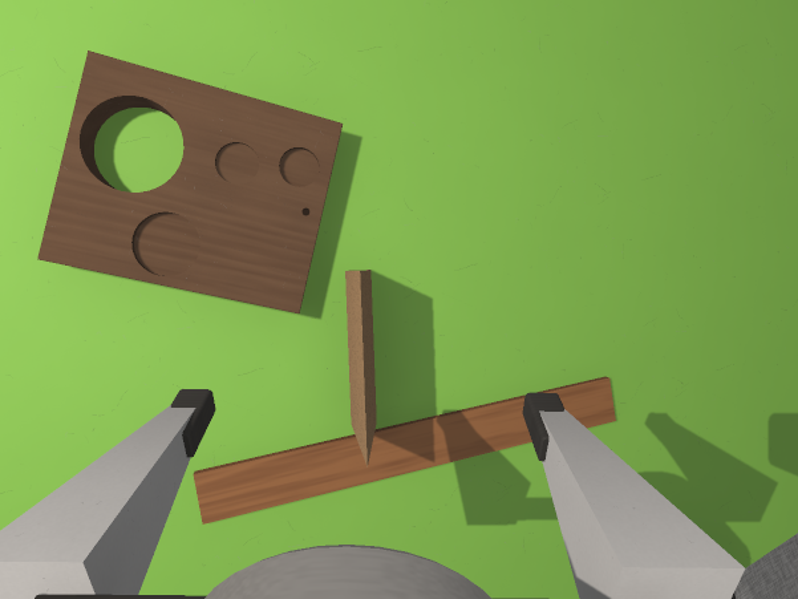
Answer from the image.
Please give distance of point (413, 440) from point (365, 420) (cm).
8.9 cm
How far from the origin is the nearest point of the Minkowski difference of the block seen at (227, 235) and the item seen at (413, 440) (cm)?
8.6 cm
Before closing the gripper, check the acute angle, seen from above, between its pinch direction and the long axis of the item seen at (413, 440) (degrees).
10 deg
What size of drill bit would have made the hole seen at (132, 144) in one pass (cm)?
5.4 cm
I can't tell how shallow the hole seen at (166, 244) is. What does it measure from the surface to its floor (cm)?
0.4 cm
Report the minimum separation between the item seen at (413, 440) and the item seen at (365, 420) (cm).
0.5 cm
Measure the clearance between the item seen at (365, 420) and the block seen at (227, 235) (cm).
2.3 cm
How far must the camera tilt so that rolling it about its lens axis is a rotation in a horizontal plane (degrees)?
12 deg
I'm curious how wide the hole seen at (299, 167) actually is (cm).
2.4 cm
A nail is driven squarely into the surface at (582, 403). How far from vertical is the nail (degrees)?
0 deg
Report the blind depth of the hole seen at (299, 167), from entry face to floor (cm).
0.4 cm
